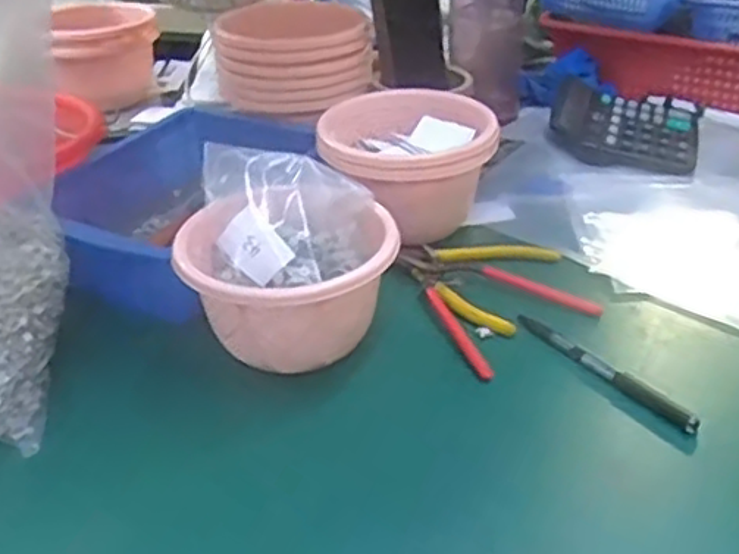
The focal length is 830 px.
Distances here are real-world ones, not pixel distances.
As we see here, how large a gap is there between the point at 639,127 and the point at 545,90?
0.153m

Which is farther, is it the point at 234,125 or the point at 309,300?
the point at 234,125

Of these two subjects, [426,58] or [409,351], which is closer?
[409,351]

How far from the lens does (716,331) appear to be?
60.8 cm

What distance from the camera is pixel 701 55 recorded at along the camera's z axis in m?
0.893

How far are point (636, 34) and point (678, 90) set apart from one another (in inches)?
3.55

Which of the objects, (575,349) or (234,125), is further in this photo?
(234,125)

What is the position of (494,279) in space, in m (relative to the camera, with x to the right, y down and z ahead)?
(0.099, 0.002, 0.655)

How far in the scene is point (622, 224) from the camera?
72.7cm

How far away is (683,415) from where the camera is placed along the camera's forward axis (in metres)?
0.520

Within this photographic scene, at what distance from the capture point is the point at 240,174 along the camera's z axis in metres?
0.599

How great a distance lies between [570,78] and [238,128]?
1.273ft

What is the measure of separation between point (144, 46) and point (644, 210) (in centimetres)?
61.6

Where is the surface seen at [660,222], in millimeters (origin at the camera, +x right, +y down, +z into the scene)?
(259, -48, 732)

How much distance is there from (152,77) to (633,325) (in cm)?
70.2

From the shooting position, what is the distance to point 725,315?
2.039 ft

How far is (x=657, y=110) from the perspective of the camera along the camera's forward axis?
0.880m

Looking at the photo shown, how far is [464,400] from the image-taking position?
564 mm

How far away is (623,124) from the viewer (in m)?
0.843

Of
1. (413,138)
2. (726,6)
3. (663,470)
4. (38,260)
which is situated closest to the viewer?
(663,470)

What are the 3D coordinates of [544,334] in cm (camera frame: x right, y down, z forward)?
(12.8, 4.2, 60.6)

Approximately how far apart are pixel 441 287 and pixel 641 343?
0.501 ft

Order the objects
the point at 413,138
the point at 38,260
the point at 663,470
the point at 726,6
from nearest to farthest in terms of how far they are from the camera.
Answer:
the point at 663,470 < the point at 38,260 < the point at 413,138 < the point at 726,6
